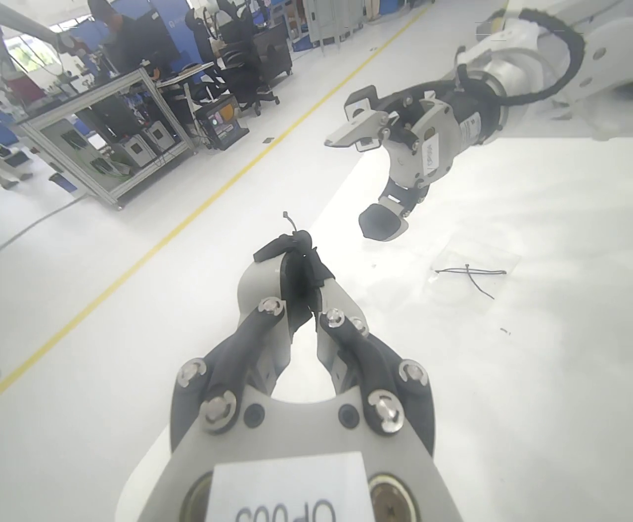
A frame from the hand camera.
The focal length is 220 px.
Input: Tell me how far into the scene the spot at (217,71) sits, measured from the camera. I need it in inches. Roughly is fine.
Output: 124 inches
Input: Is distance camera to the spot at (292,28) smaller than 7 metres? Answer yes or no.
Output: Yes
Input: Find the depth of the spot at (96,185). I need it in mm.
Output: 2322 millimetres
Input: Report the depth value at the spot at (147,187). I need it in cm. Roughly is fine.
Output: 272 centimetres
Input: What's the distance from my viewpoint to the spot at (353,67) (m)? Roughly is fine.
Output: 3.22 metres
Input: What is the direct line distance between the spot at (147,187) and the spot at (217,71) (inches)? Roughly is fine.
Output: 77 inches
